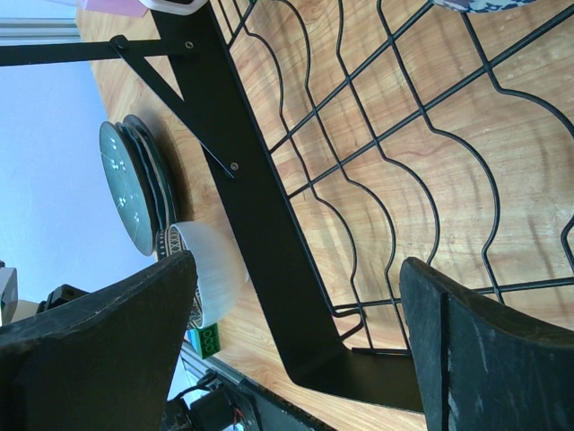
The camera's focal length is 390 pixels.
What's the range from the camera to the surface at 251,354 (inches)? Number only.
20.9

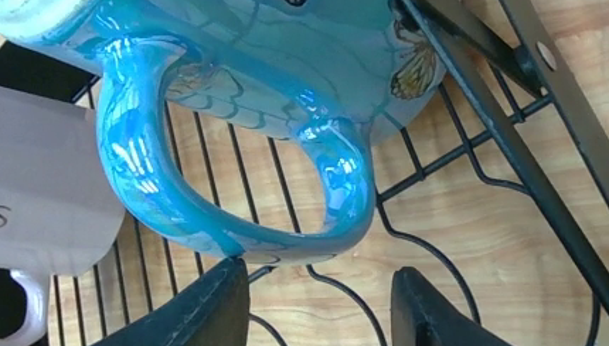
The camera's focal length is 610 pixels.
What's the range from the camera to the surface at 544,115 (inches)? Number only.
7.6

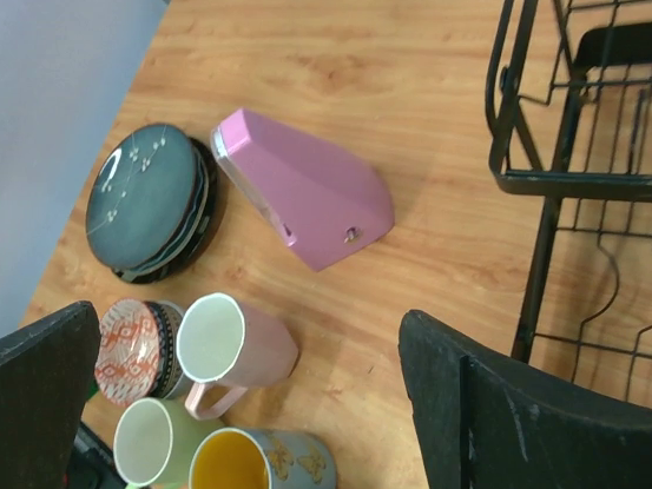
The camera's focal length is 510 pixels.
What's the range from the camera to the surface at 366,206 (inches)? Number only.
19.6

